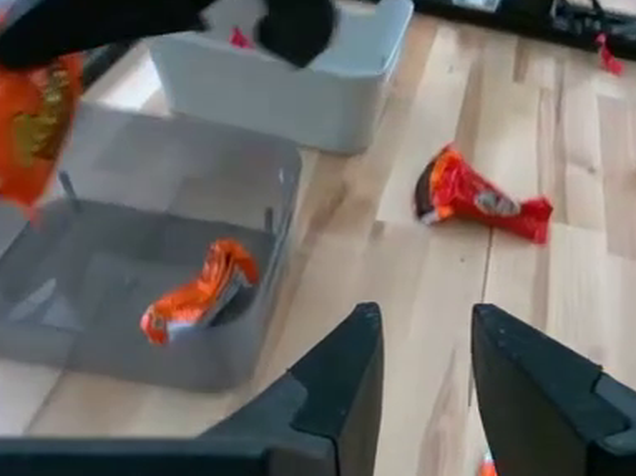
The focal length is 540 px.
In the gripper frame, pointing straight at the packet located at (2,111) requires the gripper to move up.
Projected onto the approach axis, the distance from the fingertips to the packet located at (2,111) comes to 10.4 cm.
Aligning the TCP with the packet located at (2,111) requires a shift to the left.
